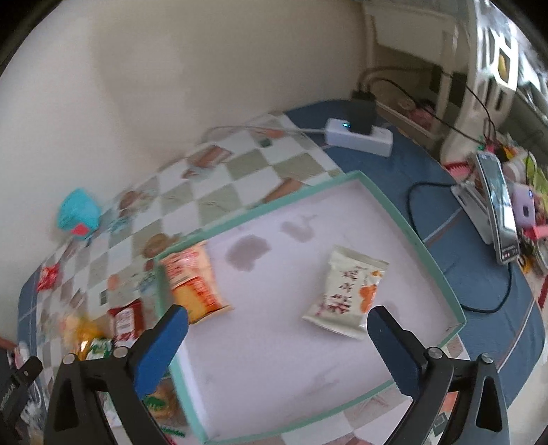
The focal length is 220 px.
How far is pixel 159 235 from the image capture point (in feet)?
0.997

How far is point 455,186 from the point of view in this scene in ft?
0.867

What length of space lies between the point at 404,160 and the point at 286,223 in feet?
0.775

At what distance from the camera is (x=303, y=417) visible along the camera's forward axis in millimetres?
142

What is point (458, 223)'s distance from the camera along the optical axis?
8.98 inches

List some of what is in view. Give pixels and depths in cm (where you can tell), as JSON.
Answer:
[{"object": "black plug", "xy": [362, 114], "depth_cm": 28.6}, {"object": "stand", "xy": [474, 212]}, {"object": "orange snack packet", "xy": [193, 279], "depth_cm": 20.7}]

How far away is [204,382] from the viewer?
0.175 m

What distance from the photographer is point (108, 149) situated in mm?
329

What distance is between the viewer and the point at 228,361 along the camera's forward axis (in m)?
0.186

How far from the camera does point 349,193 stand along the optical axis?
0.921 ft

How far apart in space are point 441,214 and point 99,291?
55.3 centimetres

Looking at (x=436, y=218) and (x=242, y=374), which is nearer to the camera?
(x=242, y=374)

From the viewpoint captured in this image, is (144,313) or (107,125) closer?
(144,313)

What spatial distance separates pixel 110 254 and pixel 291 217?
0.325m

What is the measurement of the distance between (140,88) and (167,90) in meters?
0.055

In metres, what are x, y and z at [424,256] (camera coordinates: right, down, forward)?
(0.164, 0.033, 0.192)

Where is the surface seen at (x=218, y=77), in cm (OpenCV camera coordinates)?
(-10.8, -28.6, 34.4)

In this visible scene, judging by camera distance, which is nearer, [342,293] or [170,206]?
[342,293]
